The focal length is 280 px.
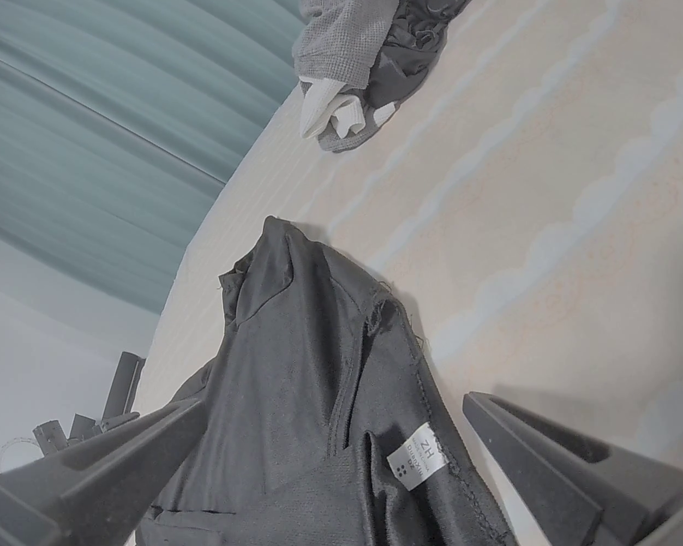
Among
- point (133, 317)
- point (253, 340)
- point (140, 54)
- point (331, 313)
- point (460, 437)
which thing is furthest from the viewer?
point (133, 317)

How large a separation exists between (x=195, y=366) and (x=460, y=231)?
464mm

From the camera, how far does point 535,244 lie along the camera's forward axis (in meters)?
0.11

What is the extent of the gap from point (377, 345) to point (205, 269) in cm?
69.5

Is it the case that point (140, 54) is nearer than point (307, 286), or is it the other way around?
point (307, 286)

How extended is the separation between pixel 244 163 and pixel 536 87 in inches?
47.39

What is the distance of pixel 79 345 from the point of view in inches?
68.98

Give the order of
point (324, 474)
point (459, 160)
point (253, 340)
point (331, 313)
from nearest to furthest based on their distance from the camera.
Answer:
point (324, 474) → point (459, 160) → point (331, 313) → point (253, 340)

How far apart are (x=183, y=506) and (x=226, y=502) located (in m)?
0.13

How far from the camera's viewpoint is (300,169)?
41.4cm

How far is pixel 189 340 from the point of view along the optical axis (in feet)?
1.78

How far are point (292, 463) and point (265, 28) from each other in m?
1.63

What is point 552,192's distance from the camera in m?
0.11

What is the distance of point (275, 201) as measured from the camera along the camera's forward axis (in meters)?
0.45

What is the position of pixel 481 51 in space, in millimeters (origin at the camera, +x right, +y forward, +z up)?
(122, 186, 186)

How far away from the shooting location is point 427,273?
0.15 metres

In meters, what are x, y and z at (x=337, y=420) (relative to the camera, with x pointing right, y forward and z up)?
(-0.001, 0.152, -0.085)

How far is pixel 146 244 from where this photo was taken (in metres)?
1.80

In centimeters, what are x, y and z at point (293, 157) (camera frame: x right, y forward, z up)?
(-8.7, 48.9, 21.0)

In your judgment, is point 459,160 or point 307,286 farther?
point 307,286

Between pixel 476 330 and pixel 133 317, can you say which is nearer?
pixel 476 330

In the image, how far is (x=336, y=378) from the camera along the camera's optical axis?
168 mm

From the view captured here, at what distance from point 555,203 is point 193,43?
5.479 feet
